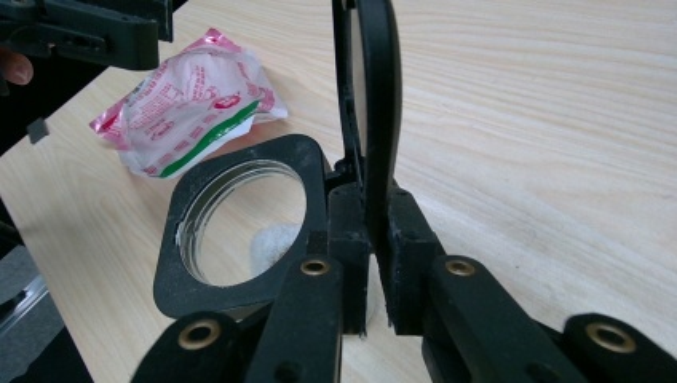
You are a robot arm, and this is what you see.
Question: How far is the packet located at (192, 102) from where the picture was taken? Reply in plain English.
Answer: The depth of the packet located at (192, 102) is 26.5 centimeters.

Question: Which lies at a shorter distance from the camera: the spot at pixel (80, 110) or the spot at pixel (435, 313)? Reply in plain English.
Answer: In this photo, of the spot at pixel (80, 110) and the spot at pixel (435, 313), the one closer to the camera is the spot at pixel (435, 313).

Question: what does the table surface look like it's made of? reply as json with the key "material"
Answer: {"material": "light wood or wood-look laminate"}

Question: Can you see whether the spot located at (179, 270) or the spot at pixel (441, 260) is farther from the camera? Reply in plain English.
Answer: Depth comparison of the spot located at (179, 270) and the spot at pixel (441, 260): the farther is the spot located at (179, 270).

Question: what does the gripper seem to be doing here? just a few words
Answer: holding a flat object upright

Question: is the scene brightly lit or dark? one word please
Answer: bright

